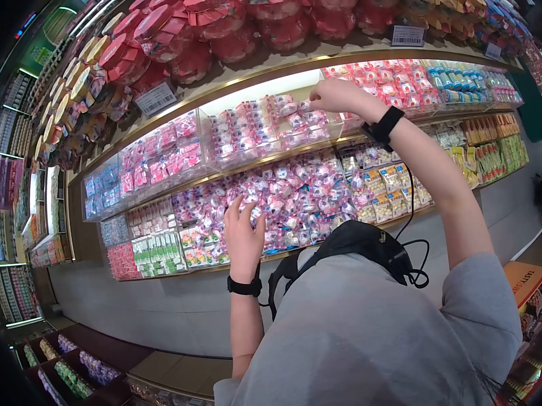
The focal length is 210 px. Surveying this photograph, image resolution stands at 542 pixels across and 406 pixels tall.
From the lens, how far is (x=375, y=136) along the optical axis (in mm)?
262

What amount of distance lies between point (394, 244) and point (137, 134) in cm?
62.9

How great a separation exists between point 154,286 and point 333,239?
1.757m

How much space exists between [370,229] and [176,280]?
155.1 centimetres

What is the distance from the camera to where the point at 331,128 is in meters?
0.510

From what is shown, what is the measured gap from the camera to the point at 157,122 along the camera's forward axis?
0.387 meters

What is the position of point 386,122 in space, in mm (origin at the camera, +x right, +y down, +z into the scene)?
(156, -111, 238)

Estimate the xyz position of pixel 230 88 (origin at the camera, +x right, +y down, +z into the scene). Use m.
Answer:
(-0.084, -0.225, 0.361)

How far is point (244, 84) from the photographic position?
361 mm

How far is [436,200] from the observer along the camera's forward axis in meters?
0.228

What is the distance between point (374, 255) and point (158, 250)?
2.565ft

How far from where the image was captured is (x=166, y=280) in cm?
149.3

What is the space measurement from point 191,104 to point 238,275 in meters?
0.342

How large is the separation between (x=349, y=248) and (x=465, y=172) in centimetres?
64.5

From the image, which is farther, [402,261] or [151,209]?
[151,209]

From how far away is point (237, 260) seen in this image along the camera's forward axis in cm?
34.6

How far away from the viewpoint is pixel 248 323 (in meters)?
0.326

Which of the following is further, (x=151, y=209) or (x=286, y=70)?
(x=151, y=209)

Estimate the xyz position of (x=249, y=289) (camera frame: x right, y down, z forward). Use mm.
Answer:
(-38, 148, 334)

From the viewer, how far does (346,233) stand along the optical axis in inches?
16.20
